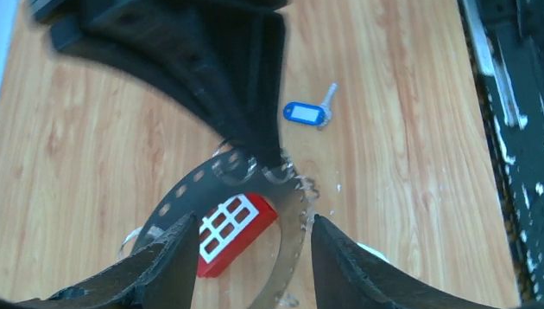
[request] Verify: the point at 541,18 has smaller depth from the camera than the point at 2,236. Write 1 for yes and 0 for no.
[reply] 1
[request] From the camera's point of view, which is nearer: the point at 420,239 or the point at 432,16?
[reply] the point at 420,239
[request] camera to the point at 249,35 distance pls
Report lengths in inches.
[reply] about 7.2 in
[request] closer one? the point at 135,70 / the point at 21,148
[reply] the point at 135,70
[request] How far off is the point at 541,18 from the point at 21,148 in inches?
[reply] about 27.0 in
